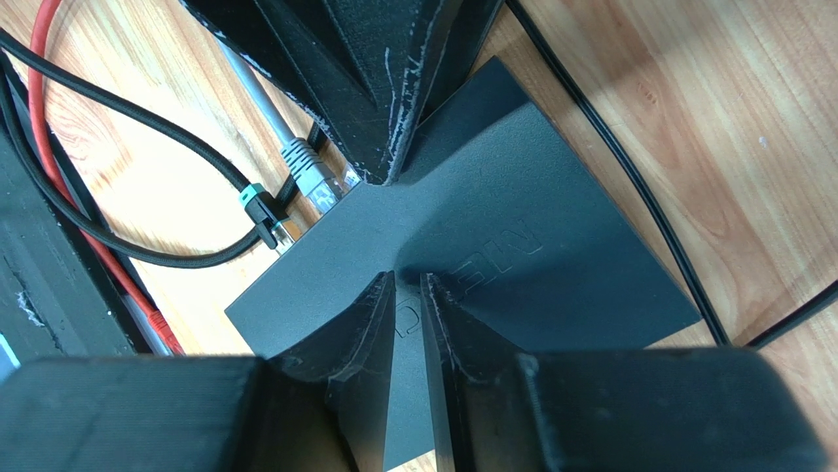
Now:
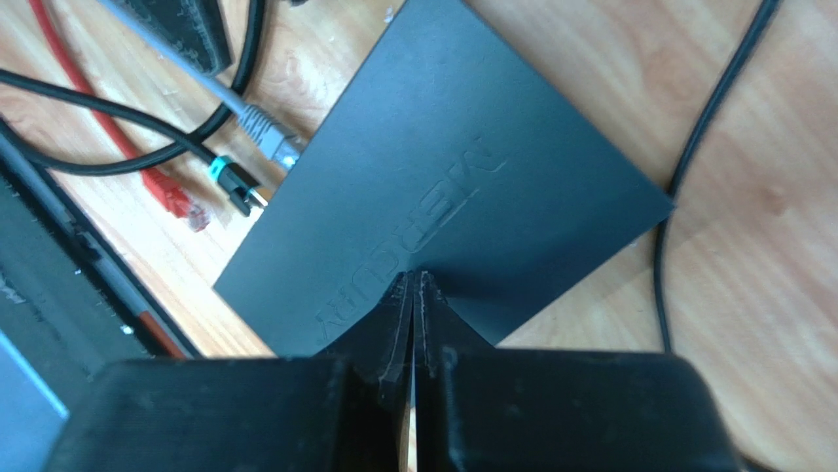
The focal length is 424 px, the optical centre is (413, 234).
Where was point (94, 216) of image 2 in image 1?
[140, 268]
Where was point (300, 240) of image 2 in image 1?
hidden
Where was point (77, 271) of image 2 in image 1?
[108, 312]
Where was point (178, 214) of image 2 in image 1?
hidden
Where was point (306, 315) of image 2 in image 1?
hidden
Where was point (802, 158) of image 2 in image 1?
out of view
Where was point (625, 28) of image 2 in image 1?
[731, 274]
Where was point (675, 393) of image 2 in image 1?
on the gripper
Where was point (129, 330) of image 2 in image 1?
hidden
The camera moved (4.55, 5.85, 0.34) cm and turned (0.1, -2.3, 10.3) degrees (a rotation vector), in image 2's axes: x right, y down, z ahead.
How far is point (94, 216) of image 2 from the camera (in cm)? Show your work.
Same point in image 1: (140, 268)
Lens distortion: small
Without the rotation = (140, 268) rotated by (-0.1, 2.3, -10.3) degrees = (174, 314)
Parallax in y = 314 - 216 = 98 px
Pixels from centre = 314 - 234 = 80 px
Depth = (focal length * move down - pixels from centre * move ahead) / parallax = (424 * 5.85 - 80 * 0.34) / 98 = (2480.4 - 27.2) / 98 = 2453.2 / 98 = 25.0 cm
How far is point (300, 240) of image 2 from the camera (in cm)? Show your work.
Same point in image 1: hidden, so can't triangulate
Depth by eye ≈ 16.5 cm
